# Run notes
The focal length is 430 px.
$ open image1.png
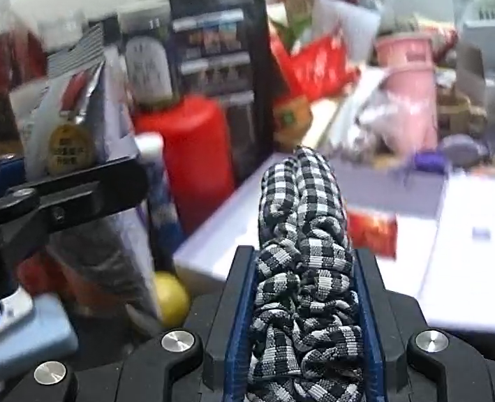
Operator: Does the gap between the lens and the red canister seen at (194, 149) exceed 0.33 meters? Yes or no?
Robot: Yes.
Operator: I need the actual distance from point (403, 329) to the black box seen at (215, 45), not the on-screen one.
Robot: 0.478 meters.
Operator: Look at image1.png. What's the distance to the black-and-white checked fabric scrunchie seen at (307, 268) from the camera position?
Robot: 0.105 meters.
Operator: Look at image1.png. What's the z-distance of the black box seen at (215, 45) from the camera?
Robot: 0.504 meters.
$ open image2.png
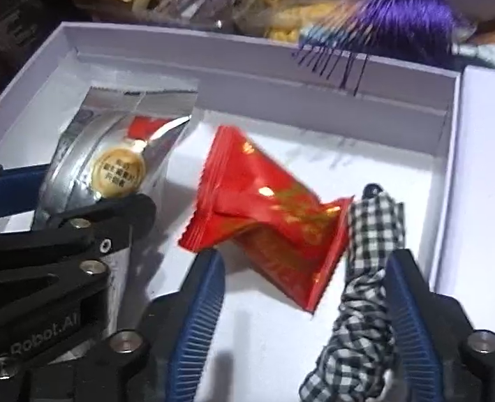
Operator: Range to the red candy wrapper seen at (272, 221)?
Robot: 0.165 meters.
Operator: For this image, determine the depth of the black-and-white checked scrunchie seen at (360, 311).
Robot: 0.147 meters.
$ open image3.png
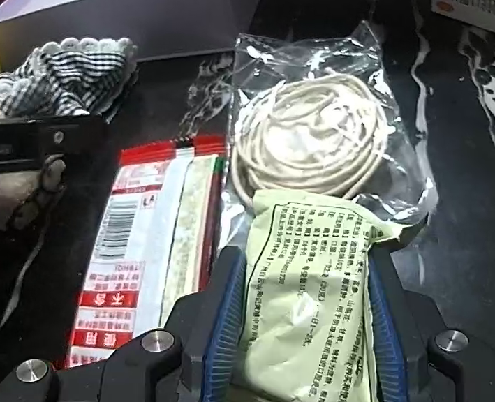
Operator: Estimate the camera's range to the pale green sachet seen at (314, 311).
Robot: 0.110 meters.
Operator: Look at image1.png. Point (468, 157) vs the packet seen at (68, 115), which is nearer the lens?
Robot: The packet seen at (68, 115).
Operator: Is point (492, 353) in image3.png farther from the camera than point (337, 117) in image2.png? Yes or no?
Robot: No.
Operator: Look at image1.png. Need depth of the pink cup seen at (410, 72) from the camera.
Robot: 0.527 meters.
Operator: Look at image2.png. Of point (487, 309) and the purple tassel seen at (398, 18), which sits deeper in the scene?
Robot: The purple tassel seen at (398, 18).
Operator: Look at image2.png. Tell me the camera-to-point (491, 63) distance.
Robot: 0.154 meters.
